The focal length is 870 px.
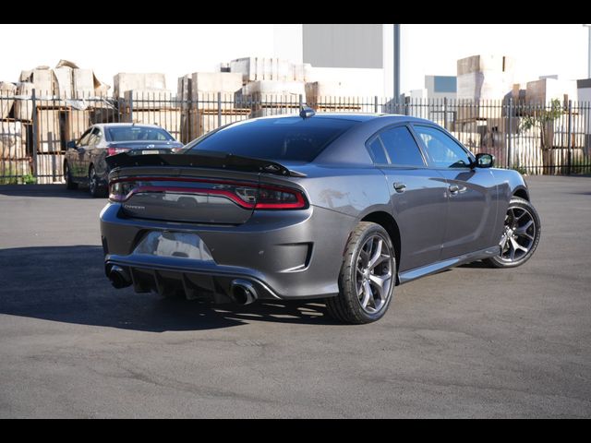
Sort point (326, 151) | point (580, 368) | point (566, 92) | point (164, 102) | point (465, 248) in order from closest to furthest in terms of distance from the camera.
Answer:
point (580, 368), point (326, 151), point (465, 248), point (164, 102), point (566, 92)

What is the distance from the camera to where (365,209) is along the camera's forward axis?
601cm

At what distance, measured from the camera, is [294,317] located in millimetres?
6355

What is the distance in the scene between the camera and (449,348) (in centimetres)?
545

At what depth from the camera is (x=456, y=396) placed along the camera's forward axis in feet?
14.5

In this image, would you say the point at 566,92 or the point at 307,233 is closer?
the point at 307,233

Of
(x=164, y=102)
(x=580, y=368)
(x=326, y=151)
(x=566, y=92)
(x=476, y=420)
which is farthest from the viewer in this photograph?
(x=566, y=92)

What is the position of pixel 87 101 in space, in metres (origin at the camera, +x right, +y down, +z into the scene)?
(-5.85, -3.36, 24.55)

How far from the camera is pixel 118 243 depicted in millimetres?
6039

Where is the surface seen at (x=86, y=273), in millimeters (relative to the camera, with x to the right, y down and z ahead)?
(-1961, 489, 8195)

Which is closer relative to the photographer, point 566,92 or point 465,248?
point 465,248

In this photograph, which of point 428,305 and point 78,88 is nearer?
point 428,305

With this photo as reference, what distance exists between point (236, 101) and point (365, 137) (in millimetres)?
19355

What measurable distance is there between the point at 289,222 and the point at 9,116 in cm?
2140

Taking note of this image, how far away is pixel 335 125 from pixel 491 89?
23.7m

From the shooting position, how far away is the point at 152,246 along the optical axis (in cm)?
585

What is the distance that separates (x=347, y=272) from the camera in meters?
5.85

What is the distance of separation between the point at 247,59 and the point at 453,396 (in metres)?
24.8

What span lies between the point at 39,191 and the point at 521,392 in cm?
1754

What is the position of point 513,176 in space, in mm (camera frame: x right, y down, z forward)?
(2127, -436, 8516)

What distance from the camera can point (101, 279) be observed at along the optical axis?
787 cm

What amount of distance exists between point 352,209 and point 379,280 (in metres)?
0.64

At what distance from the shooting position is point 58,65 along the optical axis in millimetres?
26625
